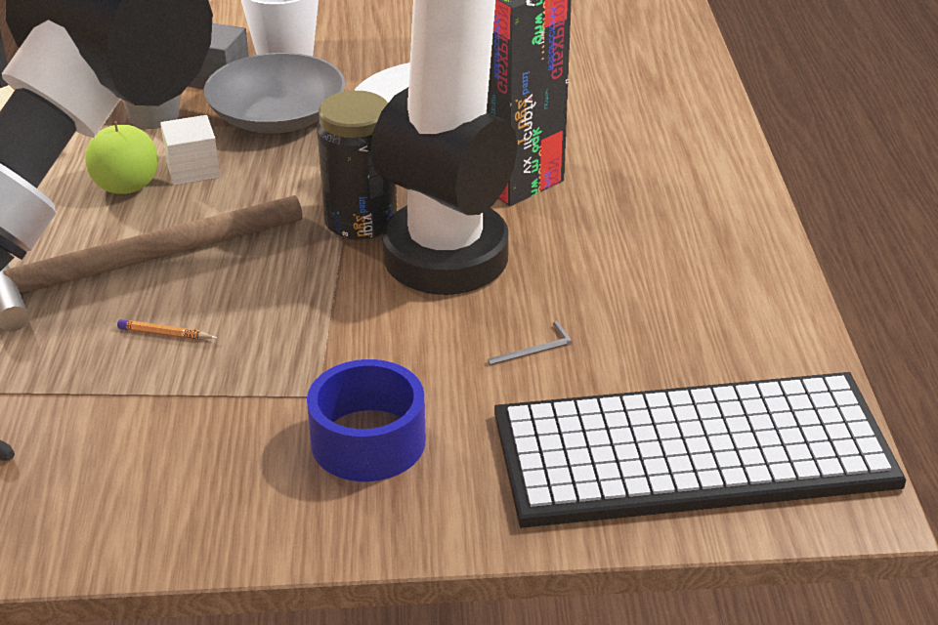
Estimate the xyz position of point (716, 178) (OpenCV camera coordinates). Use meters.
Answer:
(0.250, -0.136, 1.514)

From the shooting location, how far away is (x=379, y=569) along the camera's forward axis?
3.605ft

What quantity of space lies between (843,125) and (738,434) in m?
2.21

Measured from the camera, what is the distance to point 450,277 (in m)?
1.35

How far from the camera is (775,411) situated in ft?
3.97

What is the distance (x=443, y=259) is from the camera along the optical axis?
1.35m

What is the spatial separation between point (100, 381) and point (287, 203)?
27.2 centimetres

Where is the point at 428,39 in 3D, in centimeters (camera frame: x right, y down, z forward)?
(-3.4, -22.7, 124.7)

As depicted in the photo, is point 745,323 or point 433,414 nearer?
point 433,414

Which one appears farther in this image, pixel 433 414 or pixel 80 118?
pixel 433 414

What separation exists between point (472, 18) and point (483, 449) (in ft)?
1.16

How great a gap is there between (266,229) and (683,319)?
16.07 inches

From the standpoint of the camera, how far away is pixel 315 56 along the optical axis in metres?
1.72

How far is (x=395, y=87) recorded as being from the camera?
1642 mm

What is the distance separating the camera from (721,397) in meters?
1.22

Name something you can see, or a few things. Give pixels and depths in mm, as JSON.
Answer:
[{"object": "pencil", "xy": [163, 330], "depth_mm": 1310}]

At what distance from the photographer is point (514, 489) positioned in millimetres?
1146

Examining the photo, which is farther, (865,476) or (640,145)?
(640,145)
